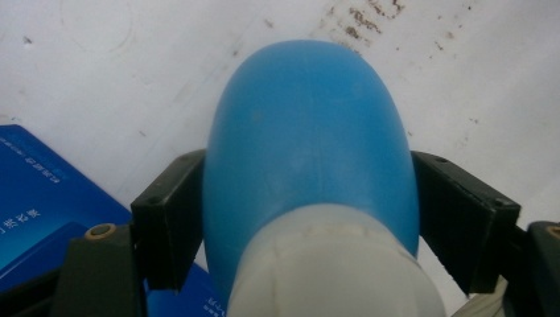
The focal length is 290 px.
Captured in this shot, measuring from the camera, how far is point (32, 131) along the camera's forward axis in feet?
0.72

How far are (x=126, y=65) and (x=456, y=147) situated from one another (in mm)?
262

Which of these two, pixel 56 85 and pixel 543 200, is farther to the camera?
pixel 543 200

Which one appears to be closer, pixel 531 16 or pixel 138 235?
pixel 138 235

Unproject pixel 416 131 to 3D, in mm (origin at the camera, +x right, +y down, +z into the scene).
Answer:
(107, -21, 224)

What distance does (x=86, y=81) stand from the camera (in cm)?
21.3

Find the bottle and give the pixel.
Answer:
[311, 159]

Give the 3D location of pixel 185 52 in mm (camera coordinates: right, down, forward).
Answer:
(-69, -78, 209)

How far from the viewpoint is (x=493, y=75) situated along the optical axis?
0.708 feet

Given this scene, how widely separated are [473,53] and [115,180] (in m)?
0.29

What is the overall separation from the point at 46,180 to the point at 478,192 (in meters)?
0.24

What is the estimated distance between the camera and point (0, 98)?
215mm

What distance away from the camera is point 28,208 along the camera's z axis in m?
0.17

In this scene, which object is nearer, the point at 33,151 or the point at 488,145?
the point at 33,151

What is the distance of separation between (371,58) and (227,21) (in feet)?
0.36

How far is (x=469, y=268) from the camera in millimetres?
76

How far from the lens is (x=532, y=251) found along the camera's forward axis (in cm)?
6.3

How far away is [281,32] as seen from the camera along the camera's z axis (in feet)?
0.68
